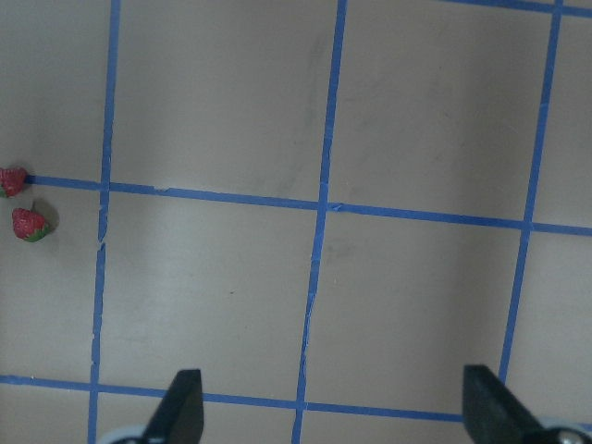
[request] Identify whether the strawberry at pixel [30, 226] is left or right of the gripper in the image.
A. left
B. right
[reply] A.
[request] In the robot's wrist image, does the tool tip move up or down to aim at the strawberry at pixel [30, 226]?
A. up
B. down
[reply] A.
